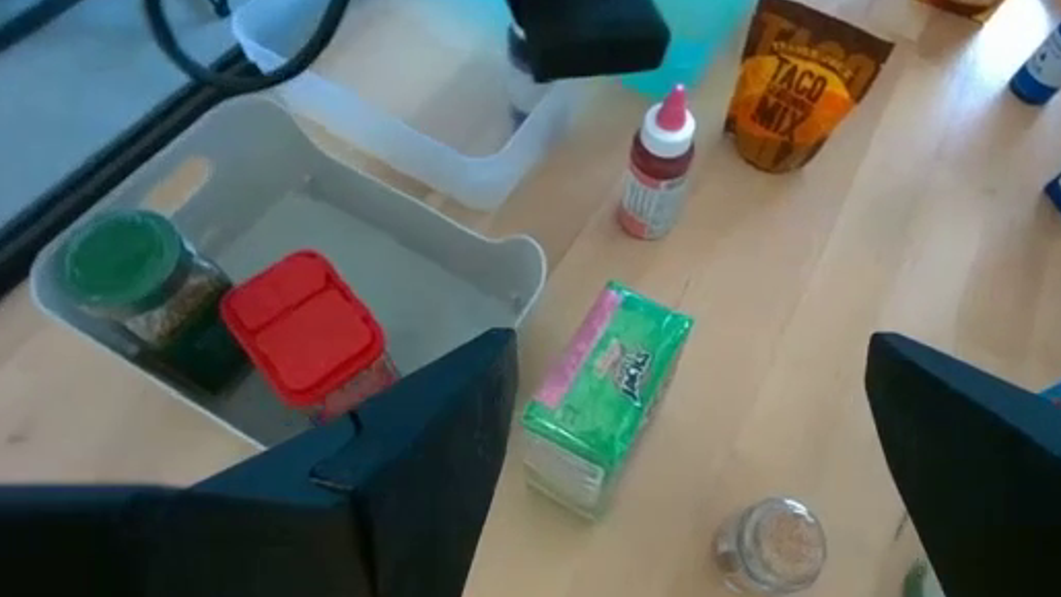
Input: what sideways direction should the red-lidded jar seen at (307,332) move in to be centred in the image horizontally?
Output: Right
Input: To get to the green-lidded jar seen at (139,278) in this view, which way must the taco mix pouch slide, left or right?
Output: Left
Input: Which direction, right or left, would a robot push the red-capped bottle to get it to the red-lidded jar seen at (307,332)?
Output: Left
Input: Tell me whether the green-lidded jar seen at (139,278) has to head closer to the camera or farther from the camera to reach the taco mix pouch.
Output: Farther
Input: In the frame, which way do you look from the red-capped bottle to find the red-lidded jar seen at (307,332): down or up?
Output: Down
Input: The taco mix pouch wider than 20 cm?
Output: No
